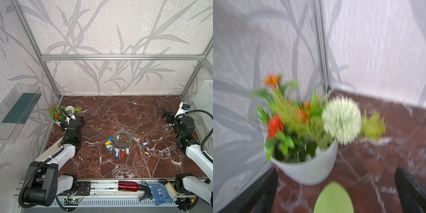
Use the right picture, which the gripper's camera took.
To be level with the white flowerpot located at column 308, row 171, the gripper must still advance 6.3 centimetres.
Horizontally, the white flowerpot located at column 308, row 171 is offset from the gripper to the left.
